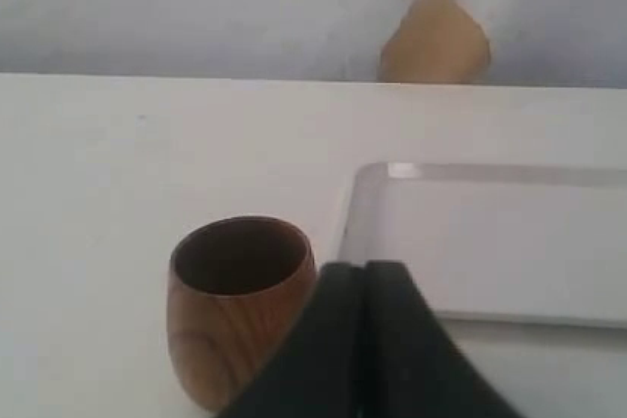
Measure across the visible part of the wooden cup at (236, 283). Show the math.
True span ≈ 8.7 cm
Opposite edges: (175, 375), (279, 219)
Apparent span = √((279 - 175)² + (375 - 219)²) = 187 px
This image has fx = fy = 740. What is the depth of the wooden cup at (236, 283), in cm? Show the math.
Distance from the camera = focal length · true span / apparent span = 740 · 8.7 / 187 = 34.4 cm
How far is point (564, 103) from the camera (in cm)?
70.2
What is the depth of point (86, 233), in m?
0.502
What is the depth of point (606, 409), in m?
0.361
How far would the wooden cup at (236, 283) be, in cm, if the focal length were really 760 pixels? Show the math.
Distance from the camera = focal length · true span / apparent span = 760 · 8.7 / 187 = 35.4 cm
